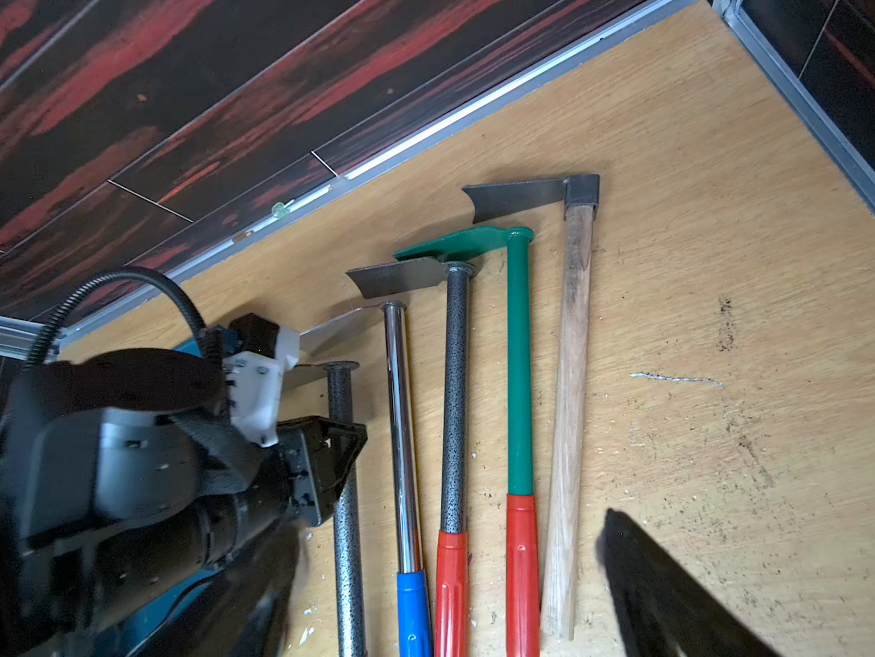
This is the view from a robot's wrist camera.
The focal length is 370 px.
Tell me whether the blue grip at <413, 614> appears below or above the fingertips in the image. below
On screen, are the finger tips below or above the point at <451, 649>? above
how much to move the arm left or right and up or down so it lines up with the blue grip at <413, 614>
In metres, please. 0.023 left and 0.251 down
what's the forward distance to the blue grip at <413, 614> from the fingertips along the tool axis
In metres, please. 0.112
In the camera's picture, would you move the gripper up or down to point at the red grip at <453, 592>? down
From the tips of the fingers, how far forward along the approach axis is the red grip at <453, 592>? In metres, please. 0.117
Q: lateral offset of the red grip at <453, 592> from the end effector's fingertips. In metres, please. 0.009 right
